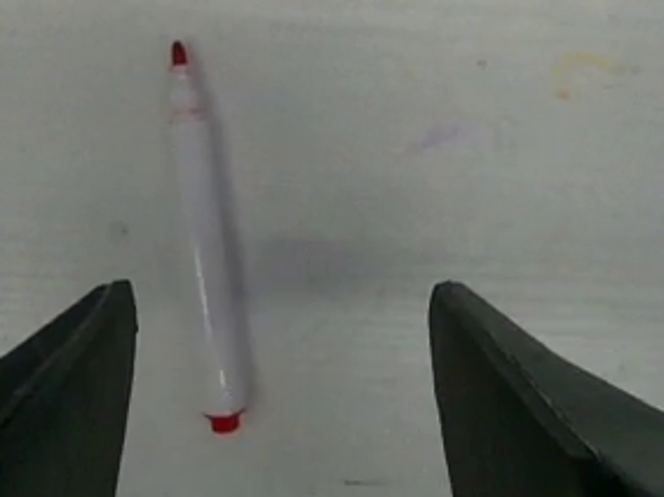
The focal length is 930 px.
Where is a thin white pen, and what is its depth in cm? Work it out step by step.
Pixel: (219, 315)
Opposite edges: (185, 49), (232, 430)
Size in the image = √((232 - 185)² + (430 - 49)²) = 384 px
Physical size ≈ 8.8 cm
Depth = focal length × physical size / size in the image = 930 × 8.8 / 384 = 21.3 cm
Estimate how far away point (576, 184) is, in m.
0.210
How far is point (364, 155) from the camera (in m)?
0.208
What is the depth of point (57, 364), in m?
0.106
